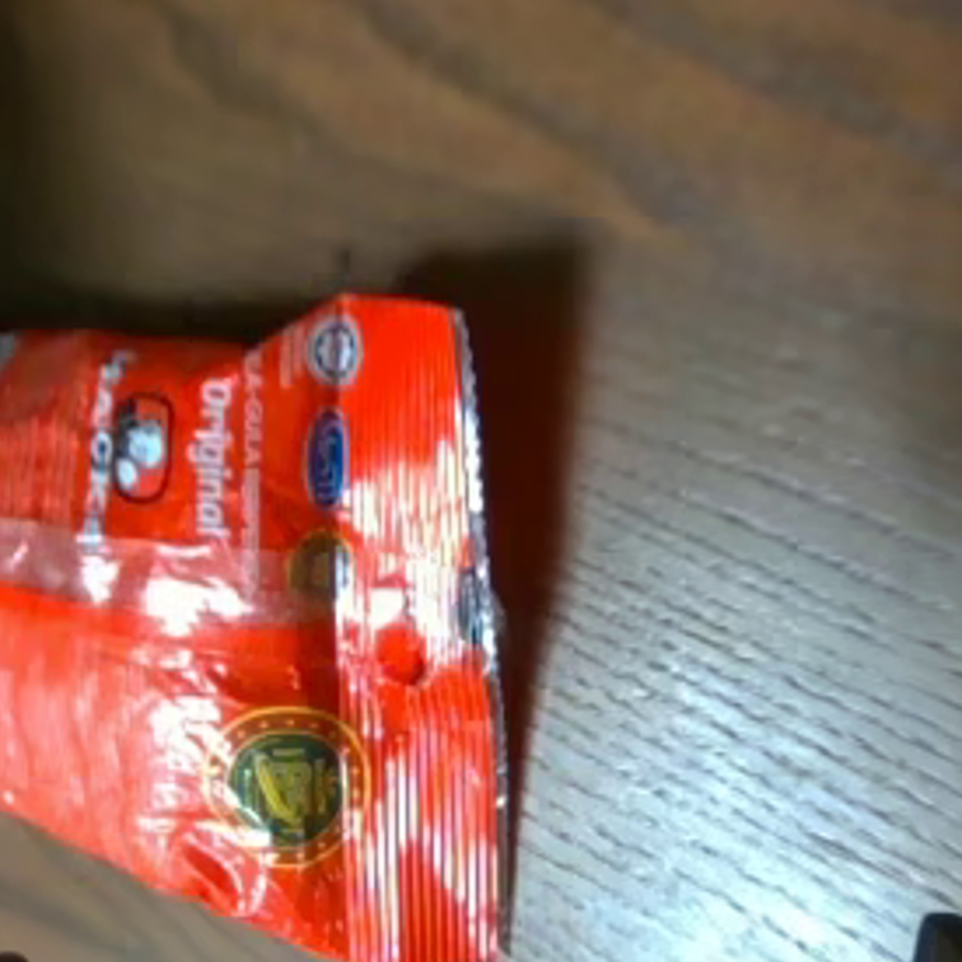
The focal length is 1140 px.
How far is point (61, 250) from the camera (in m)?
0.226
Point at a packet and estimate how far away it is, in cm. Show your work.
Location: (176, 589)
Edges: (181, 343), (189, 896)
Apparent size = √((189 − 181)² + (896 − 343)²) = 553 px
Actual size ≈ 9.5 cm
Distance from the camera = focal length × actual size / apparent size = 1140 × 9.5 / 553 = 19.6 cm
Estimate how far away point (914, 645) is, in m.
0.150
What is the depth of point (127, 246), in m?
0.215
